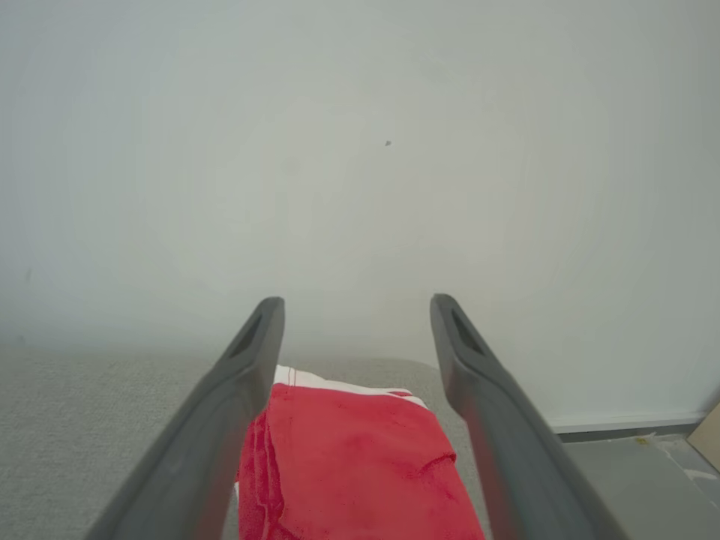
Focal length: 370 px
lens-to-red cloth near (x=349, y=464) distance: 21.5 cm
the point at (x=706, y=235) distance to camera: 52.9 cm
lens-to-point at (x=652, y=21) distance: 39.7 cm
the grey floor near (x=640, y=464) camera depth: 69.2 cm
